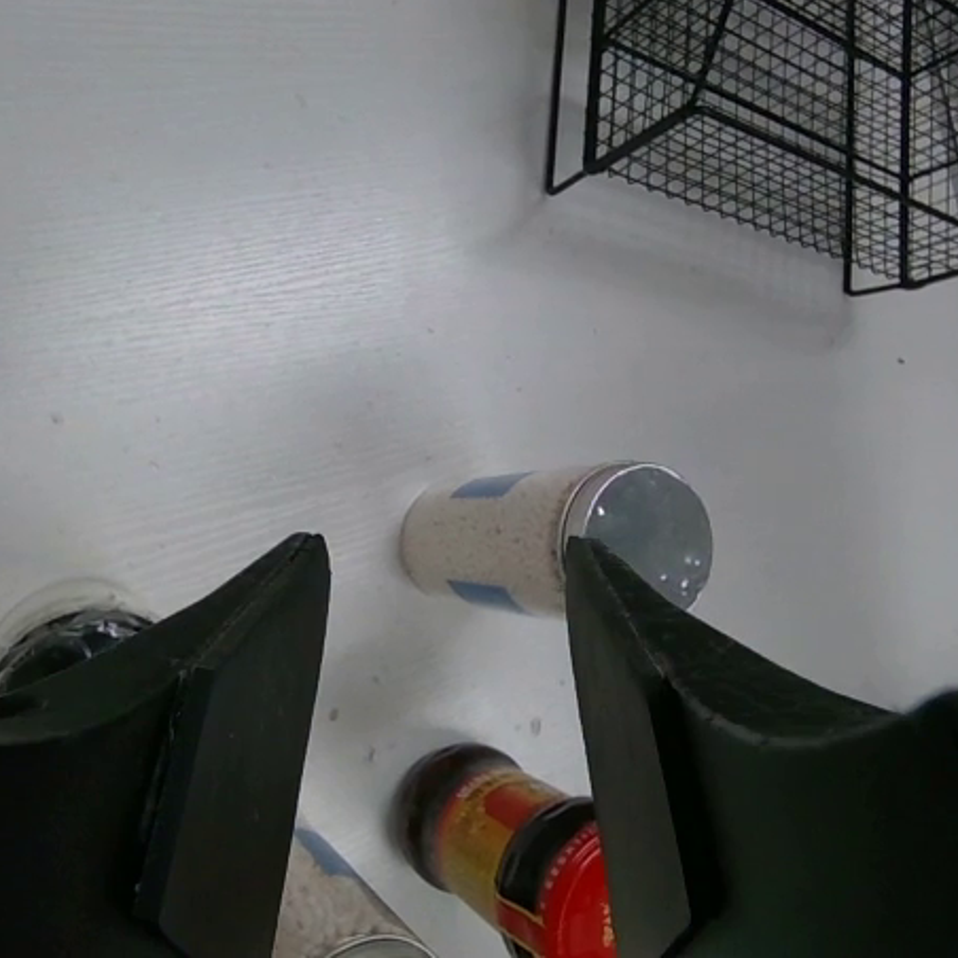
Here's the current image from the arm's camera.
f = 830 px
Question: I want to know the distance between the gripper fingertips and the red-lidded jar. Use centimetres. Roughly is fine.
Answer: About 21 cm.

